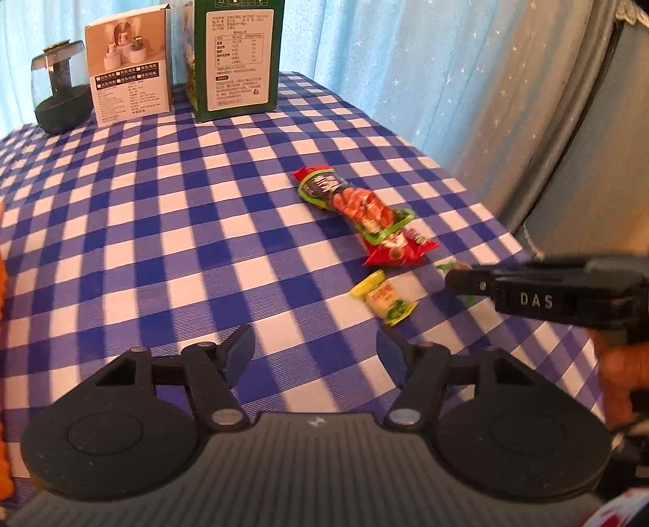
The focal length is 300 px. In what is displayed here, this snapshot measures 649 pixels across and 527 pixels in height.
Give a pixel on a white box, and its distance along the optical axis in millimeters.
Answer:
(130,65), 337 millimeters

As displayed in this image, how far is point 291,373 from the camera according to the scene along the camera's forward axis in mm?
190

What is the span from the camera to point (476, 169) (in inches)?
41.42

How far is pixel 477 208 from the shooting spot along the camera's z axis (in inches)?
13.57

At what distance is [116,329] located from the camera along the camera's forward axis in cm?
18.5

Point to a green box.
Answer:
(235, 57)

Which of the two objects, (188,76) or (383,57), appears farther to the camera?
(383,57)

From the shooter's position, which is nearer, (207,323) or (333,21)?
(207,323)

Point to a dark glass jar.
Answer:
[61, 93]

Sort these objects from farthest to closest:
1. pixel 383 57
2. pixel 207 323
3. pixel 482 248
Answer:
pixel 383 57, pixel 482 248, pixel 207 323

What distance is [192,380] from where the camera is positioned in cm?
7.3

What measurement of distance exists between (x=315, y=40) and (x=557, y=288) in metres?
0.755

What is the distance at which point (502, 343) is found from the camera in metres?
0.220

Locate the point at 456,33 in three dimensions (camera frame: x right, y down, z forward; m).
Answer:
(0.389, -0.620, 0.602)

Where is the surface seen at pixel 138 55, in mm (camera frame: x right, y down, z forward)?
(-276, -313, 331)

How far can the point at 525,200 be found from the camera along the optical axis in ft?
3.326

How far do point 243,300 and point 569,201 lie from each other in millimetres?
1164

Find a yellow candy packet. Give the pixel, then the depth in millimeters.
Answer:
(383, 298), 226 millimeters

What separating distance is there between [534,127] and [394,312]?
3.478 ft

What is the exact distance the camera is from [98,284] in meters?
0.206

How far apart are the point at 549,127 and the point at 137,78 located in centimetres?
124.6
